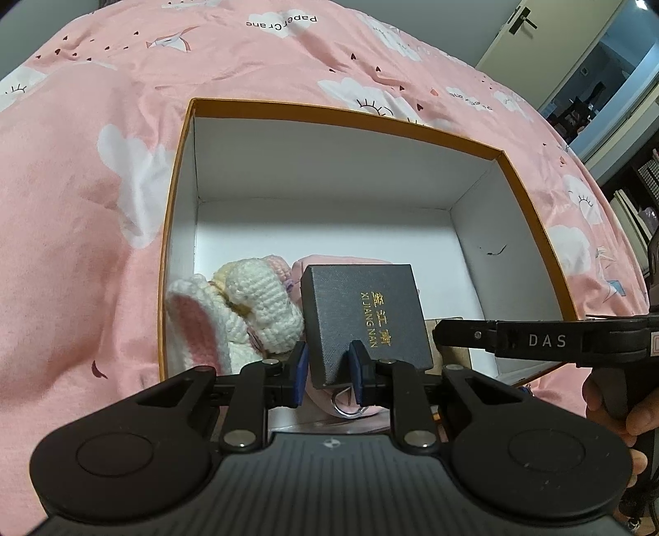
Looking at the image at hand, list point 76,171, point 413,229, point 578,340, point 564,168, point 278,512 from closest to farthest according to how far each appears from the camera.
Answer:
point 278,512 → point 578,340 → point 76,171 → point 413,229 → point 564,168

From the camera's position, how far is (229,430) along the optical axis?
0.062 metres

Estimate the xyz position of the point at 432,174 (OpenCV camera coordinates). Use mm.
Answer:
(107, -107, 301)

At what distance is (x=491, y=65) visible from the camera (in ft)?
5.354

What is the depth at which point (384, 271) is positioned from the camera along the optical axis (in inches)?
8.19

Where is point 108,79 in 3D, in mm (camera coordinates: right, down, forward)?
(-231, -204, 206)

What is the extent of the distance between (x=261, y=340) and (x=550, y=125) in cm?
142.5

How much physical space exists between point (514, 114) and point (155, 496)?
1.178 m

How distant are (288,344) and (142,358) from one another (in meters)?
0.105

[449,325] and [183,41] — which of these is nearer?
[449,325]

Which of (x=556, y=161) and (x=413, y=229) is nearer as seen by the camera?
(x=413, y=229)

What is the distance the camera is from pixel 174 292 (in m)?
0.113

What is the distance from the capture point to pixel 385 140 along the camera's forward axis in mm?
249

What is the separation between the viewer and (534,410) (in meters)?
0.060

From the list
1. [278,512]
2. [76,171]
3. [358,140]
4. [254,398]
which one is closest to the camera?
[278,512]

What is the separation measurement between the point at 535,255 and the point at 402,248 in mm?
141

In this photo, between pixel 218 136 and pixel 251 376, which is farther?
pixel 218 136

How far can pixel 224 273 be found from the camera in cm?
17.8

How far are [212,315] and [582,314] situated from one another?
1.444 feet

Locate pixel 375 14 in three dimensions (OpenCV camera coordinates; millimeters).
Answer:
(286, -1675, 1426)

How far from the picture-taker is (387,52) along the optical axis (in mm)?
620

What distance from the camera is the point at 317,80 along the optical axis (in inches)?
15.24

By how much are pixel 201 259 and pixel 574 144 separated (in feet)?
13.172
